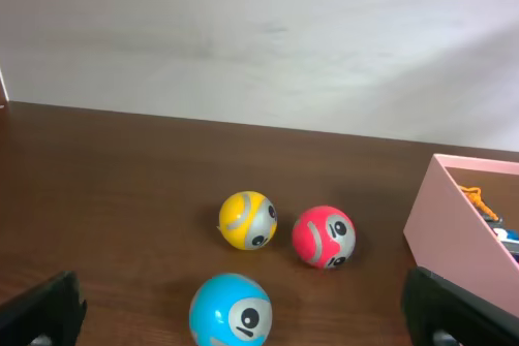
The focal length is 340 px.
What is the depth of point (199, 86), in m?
0.631
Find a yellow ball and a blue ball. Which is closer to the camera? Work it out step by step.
Yellow ball: pixel (248, 214), depth ≈ 32.1 cm
Blue ball: pixel (230, 307), depth ≈ 22.1 cm
Depths: 22.1 < 32.1
Answer: blue ball
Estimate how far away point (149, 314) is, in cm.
27.9
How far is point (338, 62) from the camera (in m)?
0.578
